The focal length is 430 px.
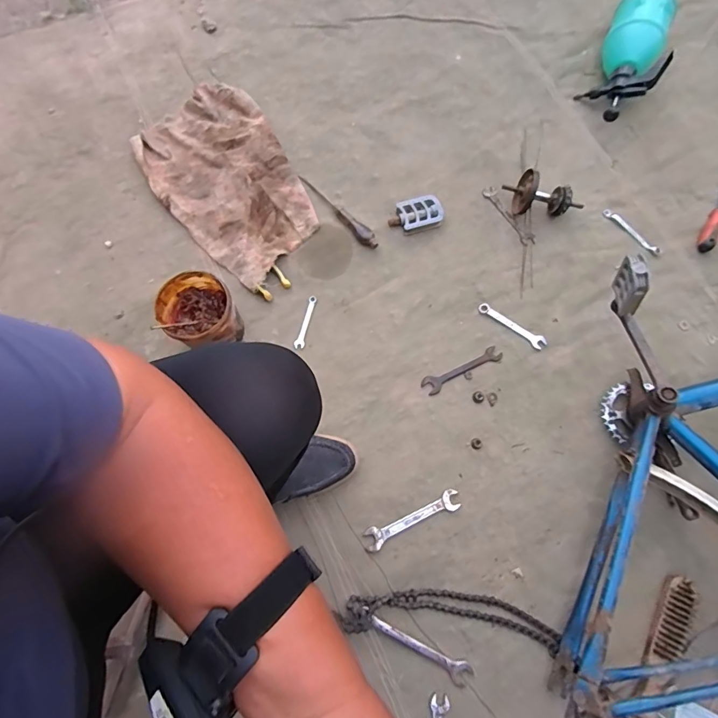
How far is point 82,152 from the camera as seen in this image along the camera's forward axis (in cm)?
97.0

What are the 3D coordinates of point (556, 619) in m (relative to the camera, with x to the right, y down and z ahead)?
(0.320, 0.422, 0.694)

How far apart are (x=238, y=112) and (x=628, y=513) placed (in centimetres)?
107.6

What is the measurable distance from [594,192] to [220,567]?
3.326 ft

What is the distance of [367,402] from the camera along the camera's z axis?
2.633ft

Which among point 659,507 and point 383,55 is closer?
point 659,507

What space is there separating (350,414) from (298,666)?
0.57 metres

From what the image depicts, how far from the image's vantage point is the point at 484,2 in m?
1.07

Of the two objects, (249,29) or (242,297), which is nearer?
(242,297)

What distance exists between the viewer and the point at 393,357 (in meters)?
0.83

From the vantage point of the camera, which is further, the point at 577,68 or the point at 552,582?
the point at 577,68

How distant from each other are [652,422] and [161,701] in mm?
744

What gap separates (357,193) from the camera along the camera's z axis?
0.93 meters

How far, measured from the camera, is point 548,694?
0.65m

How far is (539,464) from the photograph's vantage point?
2.522ft

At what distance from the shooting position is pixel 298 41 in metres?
1.05

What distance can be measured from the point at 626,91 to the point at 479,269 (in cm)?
51.7

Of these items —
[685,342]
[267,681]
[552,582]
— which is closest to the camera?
[267,681]

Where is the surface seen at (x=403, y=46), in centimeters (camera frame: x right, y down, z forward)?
(10.8, -75.2, 103.1)

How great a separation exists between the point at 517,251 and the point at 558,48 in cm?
55.8

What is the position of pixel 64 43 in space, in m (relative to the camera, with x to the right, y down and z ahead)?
(-0.726, -0.778, 1.057)

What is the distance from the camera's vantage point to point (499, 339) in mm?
838

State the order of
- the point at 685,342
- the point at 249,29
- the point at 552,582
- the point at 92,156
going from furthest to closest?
the point at 249,29 → the point at 92,156 → the point at 685,342 → the point at 552,582
